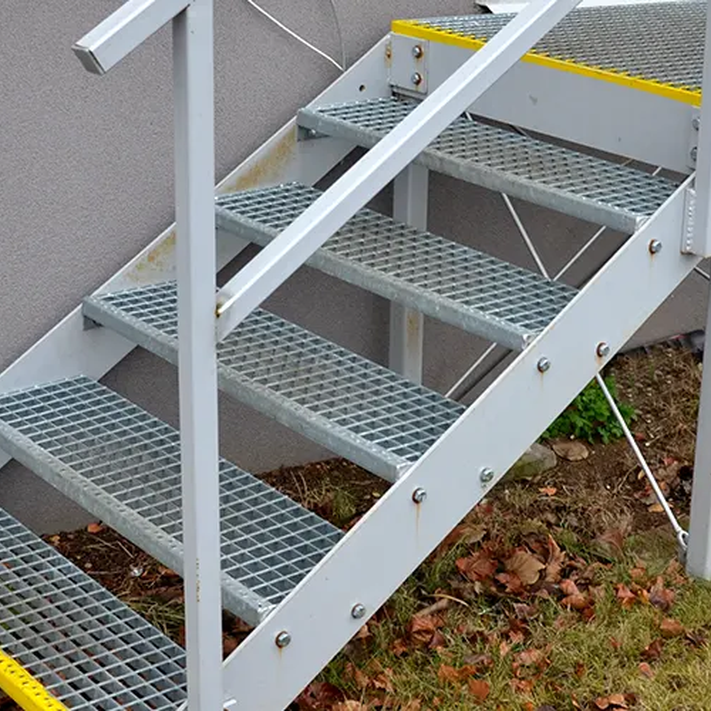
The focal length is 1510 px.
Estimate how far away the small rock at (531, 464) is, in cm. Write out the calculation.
Edge pixels: (504, 479), (555, 453)
True span ≈ 16.3 cm
Apparent span = √((555 − 504)² + (479 − 453)²) = 57 px
Distance = focal length × true span / apparent span = 1510 × 16.3 / 57 = 431.8 cm
